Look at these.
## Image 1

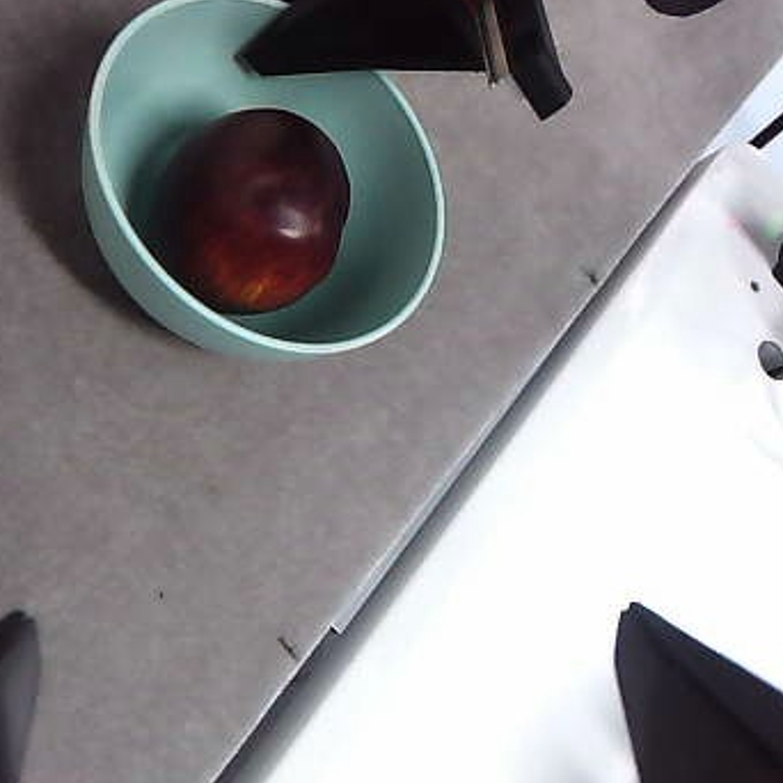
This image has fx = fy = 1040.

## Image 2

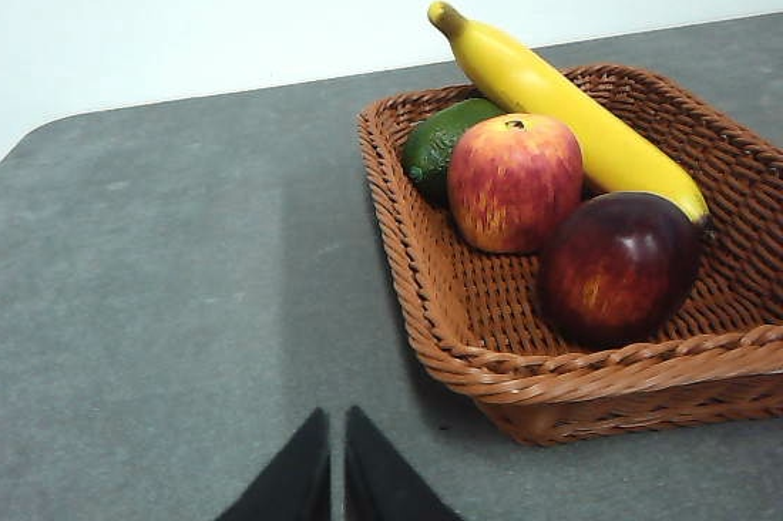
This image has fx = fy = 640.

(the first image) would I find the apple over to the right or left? left
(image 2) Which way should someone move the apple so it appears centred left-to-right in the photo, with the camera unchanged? left
